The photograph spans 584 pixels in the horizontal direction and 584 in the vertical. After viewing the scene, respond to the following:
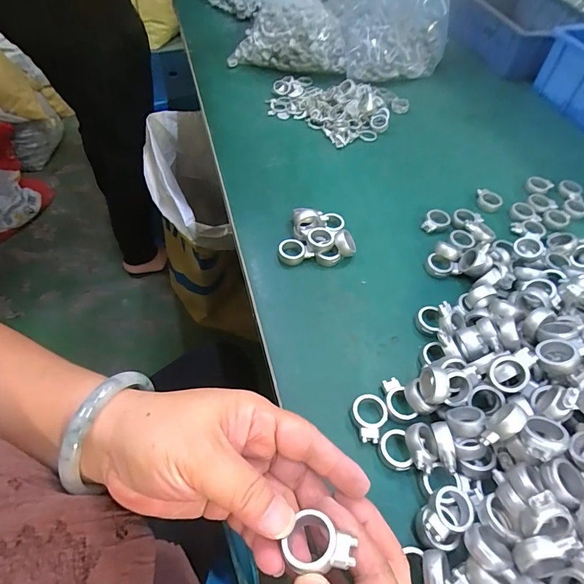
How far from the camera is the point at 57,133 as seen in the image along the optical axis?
1521 millimetres

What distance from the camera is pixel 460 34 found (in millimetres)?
706

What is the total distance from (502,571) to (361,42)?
646 mm

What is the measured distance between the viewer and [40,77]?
1539mm

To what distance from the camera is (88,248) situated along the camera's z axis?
1303mm

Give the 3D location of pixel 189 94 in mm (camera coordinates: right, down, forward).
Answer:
(-264, -508, 1005)

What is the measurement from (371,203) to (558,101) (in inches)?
15.59

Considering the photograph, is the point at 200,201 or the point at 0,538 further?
the point at 200,201

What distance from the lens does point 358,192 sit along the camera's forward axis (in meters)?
0.45

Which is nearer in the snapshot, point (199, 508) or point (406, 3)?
point (199, 508)

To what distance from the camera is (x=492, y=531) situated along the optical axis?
0.23 m

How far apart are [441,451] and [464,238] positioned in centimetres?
23.2

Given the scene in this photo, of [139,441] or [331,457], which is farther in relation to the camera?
[331,457]

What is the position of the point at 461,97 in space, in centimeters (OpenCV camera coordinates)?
(26.8, -30.8, 61.9)

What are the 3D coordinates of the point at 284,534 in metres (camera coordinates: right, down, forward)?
(-0.003, 0.112, 0.180)

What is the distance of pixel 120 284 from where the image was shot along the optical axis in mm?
1257

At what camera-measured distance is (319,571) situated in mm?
170

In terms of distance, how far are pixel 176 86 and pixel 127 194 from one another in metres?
0.47

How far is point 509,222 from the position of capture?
43.8 cm

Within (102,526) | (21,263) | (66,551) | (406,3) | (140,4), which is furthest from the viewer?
(140,4)

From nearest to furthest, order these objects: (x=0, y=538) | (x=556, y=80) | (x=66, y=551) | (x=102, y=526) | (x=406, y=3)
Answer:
(x=0, y=538)
(x=66, y=551)
(x=102, y=526)
(x=556, y=80)
(x=406, y=3)

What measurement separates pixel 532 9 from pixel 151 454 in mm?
955

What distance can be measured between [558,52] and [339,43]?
32.6 cm
